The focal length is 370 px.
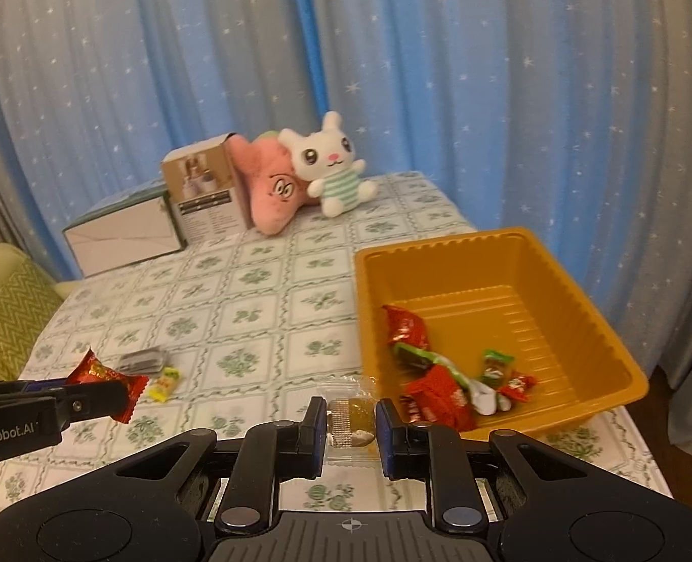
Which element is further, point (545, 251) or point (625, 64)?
point (625, 64)

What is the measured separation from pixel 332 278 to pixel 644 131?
0.902m

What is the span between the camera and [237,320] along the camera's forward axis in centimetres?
48.2

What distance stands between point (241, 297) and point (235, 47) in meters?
0.653

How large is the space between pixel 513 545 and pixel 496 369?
11.81 inches

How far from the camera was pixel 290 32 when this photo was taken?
0.690 meters

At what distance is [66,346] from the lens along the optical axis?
0.507 metres

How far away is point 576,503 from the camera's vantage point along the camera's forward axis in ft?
0.166

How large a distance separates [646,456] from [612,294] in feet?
3.231

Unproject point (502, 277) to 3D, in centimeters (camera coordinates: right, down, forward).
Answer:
(19.1, -0.7, 43.8)

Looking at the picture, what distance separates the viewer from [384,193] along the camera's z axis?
0.757 m

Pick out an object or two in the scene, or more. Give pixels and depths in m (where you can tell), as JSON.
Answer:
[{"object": "green cushion", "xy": [2, 321]}, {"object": "brown snack", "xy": [350, 416], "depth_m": 0.128}]

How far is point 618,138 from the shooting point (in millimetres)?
738

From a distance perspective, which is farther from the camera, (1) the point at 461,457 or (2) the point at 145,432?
(2) the point at 145,432

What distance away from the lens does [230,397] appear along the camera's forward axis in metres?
0.369

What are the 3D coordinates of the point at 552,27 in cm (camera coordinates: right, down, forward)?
(44.3, -57.2, 60.4)

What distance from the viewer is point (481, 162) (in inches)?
34.25

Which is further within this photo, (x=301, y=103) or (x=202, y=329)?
(x=301, y=103)
